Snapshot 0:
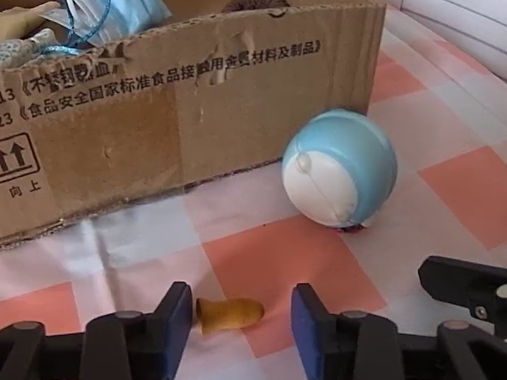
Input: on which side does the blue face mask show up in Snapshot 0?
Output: Left.
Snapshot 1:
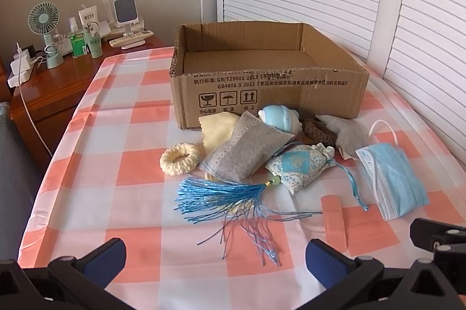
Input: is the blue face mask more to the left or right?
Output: Right.
